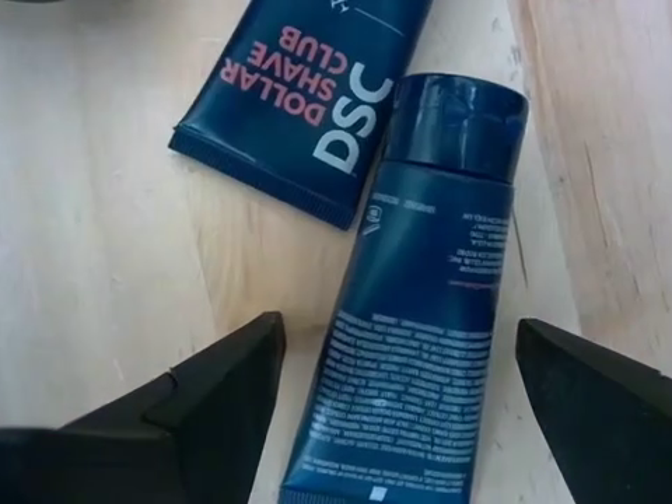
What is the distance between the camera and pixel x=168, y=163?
Roughly 101 mm
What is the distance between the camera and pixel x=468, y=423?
Roughly 89 mm
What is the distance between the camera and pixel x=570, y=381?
Roughly 82 mm
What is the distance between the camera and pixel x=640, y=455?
Roughly 64 mm
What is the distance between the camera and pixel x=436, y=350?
Roughly 87 mm
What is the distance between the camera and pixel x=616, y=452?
Roughly 70 mm
